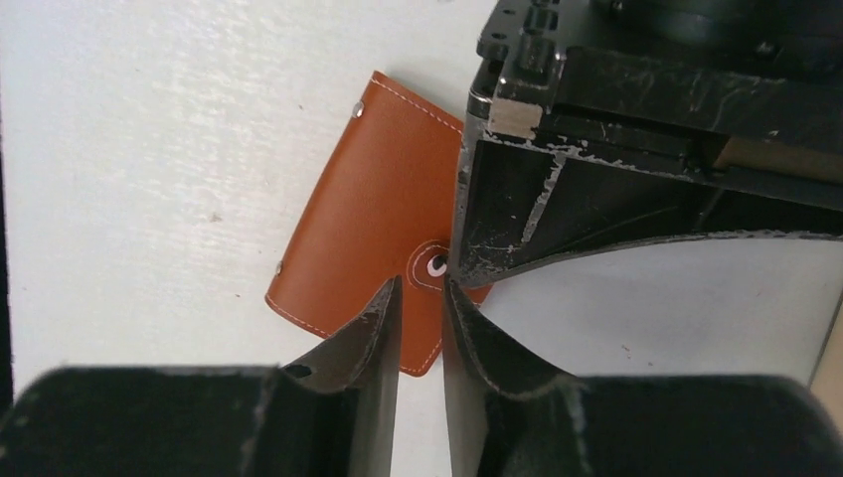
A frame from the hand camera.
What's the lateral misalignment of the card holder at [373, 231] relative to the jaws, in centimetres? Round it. left: 2
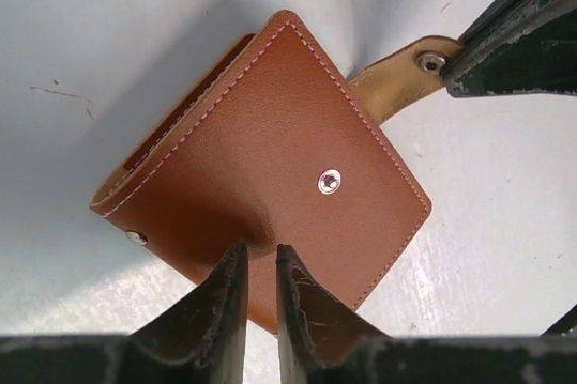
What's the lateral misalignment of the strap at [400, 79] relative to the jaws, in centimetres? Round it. right: 5
